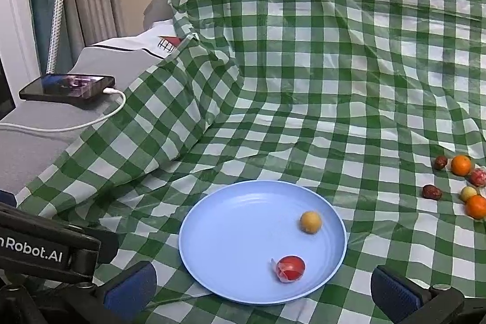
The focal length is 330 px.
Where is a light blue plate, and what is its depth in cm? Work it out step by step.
Pixel: (232, 237)
Edge pixels: (177, 243), (347, 243)
Span in the image = 347 - 177 = 170 px
Real span ≈ 19.8 cm
Depth = focal length × real span / span in the image = 330 × 19.8 / 170 = 38.4 cm
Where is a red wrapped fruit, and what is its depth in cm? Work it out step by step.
Pixel: (290, 268)
Edge pixels: (276, 275), (304, 262)
Span in the image = √((304 - 276)² + (275 - 262)²) = 31 px
Real span ≈ 3.4 cm
Depth = focal length × real span / span in the image = 330 × 3.4 / 31 = 36.2 cm
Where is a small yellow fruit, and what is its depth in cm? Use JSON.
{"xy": [310, 222], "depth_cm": 40.6}
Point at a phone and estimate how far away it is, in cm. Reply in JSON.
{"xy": [66, 86], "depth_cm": 41.8}
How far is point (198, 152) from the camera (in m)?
0.564
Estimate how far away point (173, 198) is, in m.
0.470
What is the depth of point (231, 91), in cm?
69.1
